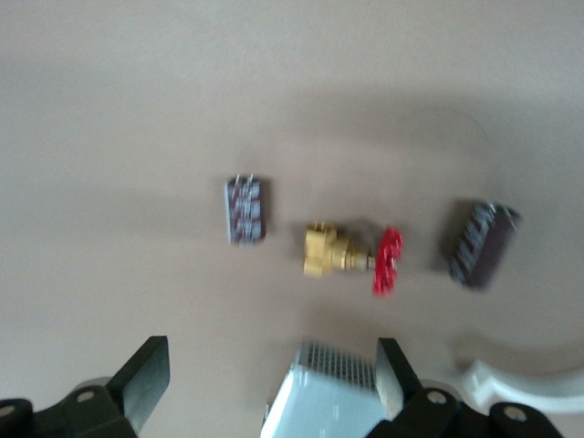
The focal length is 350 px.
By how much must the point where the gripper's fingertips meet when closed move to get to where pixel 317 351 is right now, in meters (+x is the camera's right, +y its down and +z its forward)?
(0.030, 0.054, 0.155)

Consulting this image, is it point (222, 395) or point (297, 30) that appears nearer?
point (297, 30)

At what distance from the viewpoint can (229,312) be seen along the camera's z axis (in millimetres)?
325

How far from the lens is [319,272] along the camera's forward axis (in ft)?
0.890

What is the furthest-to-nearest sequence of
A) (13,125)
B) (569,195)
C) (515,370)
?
(515,370) → (13,125) → (569,195)

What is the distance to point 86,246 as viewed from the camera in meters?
0.316

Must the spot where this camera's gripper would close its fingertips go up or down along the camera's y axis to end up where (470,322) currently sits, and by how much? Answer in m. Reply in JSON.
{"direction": "down", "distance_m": 0.023}

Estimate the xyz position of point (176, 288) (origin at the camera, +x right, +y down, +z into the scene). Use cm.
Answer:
(-10.8, 6.0, 32.2)

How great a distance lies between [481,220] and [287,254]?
149 millimetres

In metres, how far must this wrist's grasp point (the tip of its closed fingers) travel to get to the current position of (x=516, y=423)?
0.100

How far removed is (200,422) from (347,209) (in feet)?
0.949

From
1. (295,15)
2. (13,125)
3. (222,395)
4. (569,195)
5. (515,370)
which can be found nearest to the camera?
(295,15)

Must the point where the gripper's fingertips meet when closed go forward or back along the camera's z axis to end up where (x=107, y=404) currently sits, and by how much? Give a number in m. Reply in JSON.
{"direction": "back", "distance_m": 0.064}

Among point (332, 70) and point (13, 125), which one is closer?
point (332, 70)

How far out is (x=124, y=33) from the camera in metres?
0.247

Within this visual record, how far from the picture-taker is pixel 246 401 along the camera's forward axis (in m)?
0.364

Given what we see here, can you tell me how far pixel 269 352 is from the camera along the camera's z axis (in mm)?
337

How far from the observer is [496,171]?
0.830ft

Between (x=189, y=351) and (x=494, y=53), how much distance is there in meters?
0.354

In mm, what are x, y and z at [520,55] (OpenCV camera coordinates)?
(145, -108, 225)

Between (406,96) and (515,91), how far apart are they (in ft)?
0.231

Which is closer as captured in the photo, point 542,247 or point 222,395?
point 542,247

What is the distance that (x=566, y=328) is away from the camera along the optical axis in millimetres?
293

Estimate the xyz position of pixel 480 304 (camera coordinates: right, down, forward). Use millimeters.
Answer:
(155, 68, 294)

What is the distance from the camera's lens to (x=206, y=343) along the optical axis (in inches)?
13.44

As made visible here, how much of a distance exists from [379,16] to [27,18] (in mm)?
245

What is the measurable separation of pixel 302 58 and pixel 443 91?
98 millimetres
